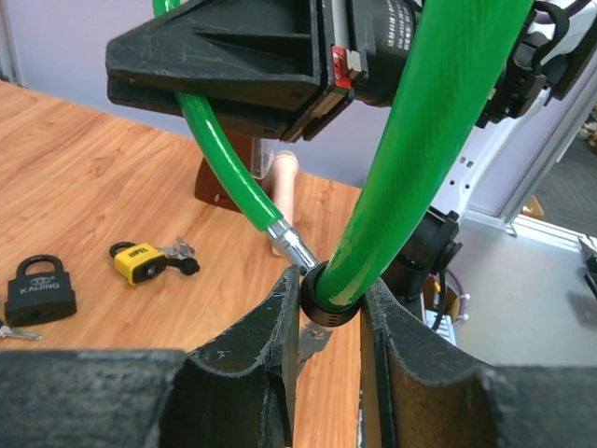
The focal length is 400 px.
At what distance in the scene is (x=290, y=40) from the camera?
170 mm

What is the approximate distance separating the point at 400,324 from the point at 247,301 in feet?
1.392

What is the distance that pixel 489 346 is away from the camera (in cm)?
52.9

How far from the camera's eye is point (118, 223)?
55.5 centimetres

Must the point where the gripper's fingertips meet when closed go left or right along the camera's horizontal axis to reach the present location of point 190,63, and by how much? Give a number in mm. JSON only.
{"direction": "left", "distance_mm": 54}

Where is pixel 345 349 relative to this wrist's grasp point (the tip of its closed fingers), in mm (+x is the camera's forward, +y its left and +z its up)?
(327, -44, -131)

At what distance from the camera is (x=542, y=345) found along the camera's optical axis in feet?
1.813

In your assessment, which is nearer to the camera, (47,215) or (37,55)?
(47,215)

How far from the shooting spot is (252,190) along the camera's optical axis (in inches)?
6.27

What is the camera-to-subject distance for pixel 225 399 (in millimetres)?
48

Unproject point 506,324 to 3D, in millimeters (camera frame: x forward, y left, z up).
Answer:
(571, -309, -150)

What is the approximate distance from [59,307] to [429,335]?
1.419 feet

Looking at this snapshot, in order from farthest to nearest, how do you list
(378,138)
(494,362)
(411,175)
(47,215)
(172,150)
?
1. (378,138)
2. (172,150)
3. (47,215)
4. (494,362)
5. (411,175)

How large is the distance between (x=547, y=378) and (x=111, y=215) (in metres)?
0.599

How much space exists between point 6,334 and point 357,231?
44.5cm

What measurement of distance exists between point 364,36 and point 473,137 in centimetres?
34.0

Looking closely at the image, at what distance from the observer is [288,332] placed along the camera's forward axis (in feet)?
0.309

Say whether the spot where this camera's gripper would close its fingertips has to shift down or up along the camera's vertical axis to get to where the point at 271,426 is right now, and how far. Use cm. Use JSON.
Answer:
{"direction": "down", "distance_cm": 1.7}

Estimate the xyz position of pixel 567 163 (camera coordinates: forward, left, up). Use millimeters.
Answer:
(3647, -2599, 583)

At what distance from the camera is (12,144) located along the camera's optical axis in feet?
2.088

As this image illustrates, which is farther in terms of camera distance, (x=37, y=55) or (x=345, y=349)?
(x=37, y=55)

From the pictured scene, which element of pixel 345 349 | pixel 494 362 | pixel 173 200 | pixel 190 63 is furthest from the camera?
pixel 173 200

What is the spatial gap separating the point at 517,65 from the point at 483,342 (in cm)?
40.9

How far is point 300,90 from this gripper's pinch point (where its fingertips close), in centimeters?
7.8

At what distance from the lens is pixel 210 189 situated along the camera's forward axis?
61.9 cm

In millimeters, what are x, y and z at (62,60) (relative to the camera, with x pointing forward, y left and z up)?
(792, 438, 305)
